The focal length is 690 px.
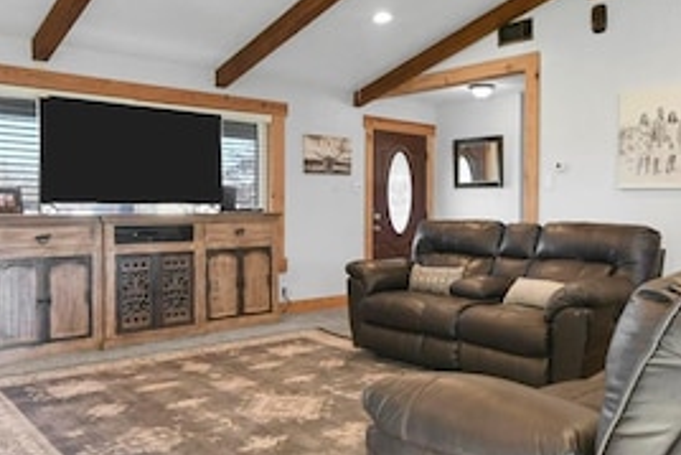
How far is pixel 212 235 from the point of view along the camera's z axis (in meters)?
5.96

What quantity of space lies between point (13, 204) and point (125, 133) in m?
0.99

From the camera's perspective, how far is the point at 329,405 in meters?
3.73

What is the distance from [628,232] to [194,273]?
348 cm

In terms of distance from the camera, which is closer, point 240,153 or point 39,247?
point 39,247

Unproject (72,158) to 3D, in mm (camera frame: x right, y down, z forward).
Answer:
(-2018, -541, 5700)

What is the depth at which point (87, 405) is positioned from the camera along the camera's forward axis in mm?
3931

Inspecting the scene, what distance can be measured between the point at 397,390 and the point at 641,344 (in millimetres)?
622

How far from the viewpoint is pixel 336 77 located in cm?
708

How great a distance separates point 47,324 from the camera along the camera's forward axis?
5224mm

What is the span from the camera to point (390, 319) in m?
4.52

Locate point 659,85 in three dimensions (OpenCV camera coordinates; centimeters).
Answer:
(242, -107, 483)

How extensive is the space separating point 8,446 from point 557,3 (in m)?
4.95

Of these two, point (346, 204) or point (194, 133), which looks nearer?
point (194, 133)

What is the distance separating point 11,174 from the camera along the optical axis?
562 centimetres

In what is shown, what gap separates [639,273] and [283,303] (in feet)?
12.3

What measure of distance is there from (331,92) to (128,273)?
117 inches

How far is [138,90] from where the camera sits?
20.1 feet

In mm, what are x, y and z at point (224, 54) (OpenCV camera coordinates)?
(-970, -1542, 6285)

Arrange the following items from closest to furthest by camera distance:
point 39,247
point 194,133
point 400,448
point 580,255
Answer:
point 400,448 → point 580,255 → point 39,247 → point 194,133

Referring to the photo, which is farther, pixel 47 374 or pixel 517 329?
pixel 47 374

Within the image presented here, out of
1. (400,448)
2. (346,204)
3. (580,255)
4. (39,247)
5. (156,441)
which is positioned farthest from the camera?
(346,204)

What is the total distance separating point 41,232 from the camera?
5196mm
